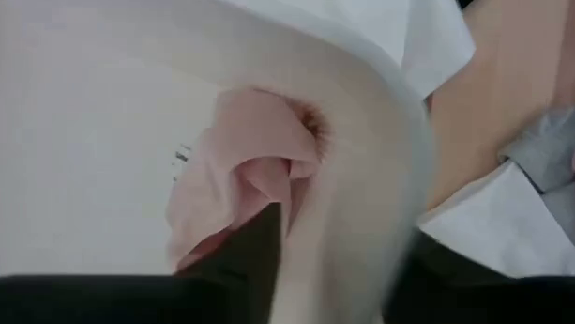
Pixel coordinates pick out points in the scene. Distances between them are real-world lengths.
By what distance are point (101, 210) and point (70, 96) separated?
0.118m

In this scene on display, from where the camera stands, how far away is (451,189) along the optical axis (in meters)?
0.246

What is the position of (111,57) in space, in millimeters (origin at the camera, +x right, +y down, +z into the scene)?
(-165, -98, 287)

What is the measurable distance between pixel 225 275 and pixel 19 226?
1.268ft

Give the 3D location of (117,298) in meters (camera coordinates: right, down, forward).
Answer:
(-0.020, 0.016, 0.035)

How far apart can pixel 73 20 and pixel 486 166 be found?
1.281 feet

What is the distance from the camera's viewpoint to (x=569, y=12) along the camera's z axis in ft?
0.695

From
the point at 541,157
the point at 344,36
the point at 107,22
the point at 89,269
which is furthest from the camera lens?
the point at 89,269

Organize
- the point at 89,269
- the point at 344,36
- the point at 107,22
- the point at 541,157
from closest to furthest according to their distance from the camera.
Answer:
the point at 344,36, the point at 541,157, the point at 107,22, the point at 89,269

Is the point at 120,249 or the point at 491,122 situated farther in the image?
the point at 120,249

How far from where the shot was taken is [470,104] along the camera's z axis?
23.4 centimetres

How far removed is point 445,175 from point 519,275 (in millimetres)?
94

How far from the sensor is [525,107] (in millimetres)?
226

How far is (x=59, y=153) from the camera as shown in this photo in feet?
1.028

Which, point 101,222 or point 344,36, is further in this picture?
point 101,222

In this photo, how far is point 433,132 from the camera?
242 millimetres

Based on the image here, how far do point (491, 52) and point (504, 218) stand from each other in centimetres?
12.8

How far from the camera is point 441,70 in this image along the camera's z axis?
0.210 meters

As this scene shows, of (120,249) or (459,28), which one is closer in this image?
(459,28)

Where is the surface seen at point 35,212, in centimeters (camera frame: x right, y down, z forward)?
(-26.8, 5.4, 32.5)

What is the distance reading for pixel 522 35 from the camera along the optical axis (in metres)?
0.220

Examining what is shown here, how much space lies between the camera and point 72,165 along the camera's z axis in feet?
1.025

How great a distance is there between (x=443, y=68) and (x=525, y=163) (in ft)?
0.318
